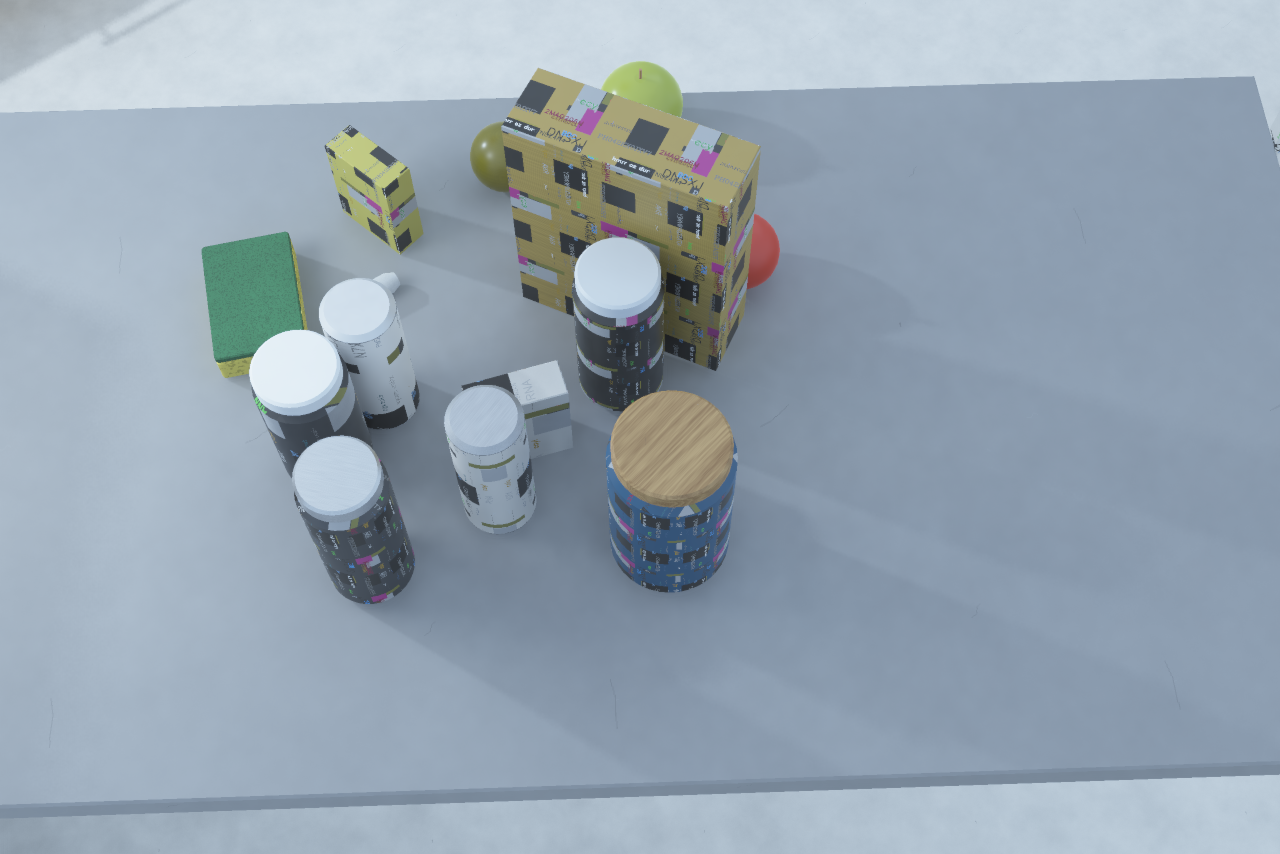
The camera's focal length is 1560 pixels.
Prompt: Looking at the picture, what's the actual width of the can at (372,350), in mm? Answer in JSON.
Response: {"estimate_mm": 44}

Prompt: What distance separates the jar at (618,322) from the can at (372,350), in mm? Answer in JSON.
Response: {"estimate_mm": 170}

